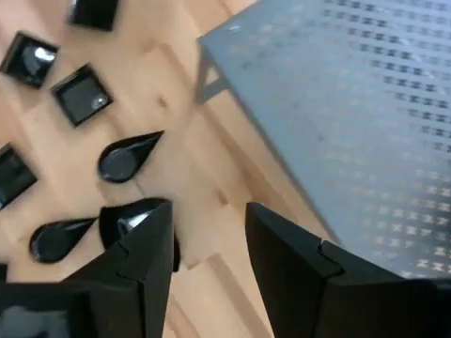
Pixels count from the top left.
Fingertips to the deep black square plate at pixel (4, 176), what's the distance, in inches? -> 14.5 in
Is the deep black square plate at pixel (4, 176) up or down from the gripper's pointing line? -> down
